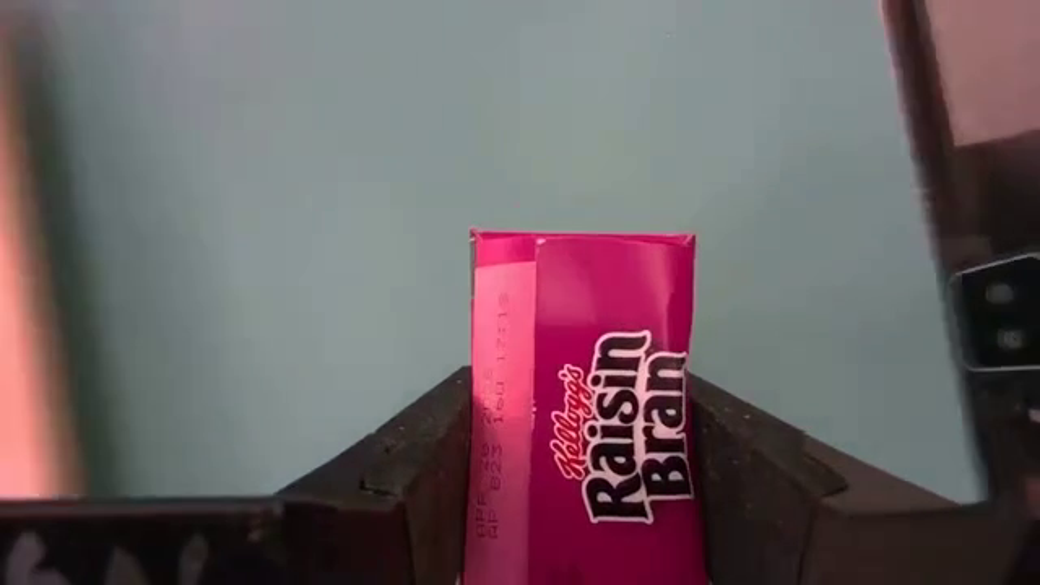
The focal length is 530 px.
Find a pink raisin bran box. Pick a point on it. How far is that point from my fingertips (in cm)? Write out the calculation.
Where the fingertips would meet: pixel (574, 390), depth ~ 11.0 cm
Pink raisin bran box: pixel (582, 517), depth ~ 8.1 cm
Ahead = object depth - fingertip depth = 8.1 - 11.0 = -2.9 cm
Right of the fingertips ~ -0.1 cm
Down from the fingertips ~ 1.5 cm
Distance = sqrt(ahead**2 + right**2 + down**2) = sqrt((-2.9)**2 + (-0.1)**2 + 1.5**2) = 3.3 cm
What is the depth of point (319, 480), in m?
0.062
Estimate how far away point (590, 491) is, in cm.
8.1
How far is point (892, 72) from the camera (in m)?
0.256
